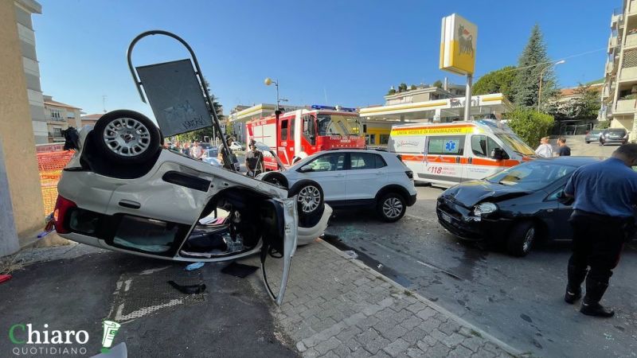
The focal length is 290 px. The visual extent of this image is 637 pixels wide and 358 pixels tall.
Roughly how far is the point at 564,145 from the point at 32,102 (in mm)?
12875

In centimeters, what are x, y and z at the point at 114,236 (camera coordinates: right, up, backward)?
(-202, -57, -290)

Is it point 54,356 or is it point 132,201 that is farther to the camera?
point 132,201

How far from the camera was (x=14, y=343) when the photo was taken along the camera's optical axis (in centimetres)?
230

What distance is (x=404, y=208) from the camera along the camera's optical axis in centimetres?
638

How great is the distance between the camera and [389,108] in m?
26.4

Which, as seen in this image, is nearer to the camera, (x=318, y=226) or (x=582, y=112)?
(x=318, y=226)

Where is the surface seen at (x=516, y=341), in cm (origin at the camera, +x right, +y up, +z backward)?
(176, -145, -261)

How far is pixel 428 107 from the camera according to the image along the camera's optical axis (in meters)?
23.5

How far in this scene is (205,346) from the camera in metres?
2.31

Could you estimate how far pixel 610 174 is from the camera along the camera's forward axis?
3.00 m

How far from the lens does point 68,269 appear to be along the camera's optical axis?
356cm

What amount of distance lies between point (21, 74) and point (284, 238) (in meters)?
5.15

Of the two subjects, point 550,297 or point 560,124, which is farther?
point 560,124

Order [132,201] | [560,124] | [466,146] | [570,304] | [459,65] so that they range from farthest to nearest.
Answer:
[560,124]
[459,65]
[466,146]
[570,304]
[132,201]

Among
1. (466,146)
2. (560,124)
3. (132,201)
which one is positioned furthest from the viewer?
(560,124)

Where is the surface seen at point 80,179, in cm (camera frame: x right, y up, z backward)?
(-218, 0, -269)

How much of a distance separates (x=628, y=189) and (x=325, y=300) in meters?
3.23

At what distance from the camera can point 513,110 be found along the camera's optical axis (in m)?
24.4

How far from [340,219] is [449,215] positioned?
2.36m

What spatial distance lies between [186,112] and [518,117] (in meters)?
23.2

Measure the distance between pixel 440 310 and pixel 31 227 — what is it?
604 centimetres

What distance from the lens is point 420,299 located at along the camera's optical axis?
9.67ft
